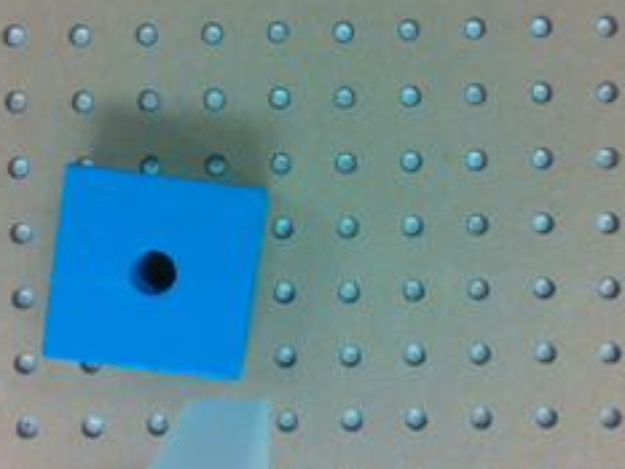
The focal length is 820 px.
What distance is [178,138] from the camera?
32.0 centimetres

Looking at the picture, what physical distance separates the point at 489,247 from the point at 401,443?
85 mm

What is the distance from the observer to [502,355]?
0.326 metres

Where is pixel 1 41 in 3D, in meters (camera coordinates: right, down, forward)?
(-0.120, -0.075, 0.317)

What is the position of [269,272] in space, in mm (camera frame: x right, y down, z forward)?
(-17, 15, 324)

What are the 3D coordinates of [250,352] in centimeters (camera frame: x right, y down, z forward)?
(-2.4, 4.6, 32.6)

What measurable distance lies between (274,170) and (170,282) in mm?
60

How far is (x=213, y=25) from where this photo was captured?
317 millimetres

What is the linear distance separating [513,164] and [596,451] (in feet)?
0.385

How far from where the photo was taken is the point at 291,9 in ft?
1.039

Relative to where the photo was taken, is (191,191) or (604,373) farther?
(604,373)

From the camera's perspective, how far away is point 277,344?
32.5cm

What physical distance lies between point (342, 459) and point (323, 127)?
5.17 inches

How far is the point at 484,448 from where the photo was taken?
1.077ft

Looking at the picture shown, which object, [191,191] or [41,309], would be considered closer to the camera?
[191,191]

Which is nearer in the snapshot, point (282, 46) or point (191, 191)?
point (191, 191)

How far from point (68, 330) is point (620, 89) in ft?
0.742

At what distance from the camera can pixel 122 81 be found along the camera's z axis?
31.8 cm

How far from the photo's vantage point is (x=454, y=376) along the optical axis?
0.327 metres

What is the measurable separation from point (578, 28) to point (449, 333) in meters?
0.129

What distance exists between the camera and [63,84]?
1.045ft
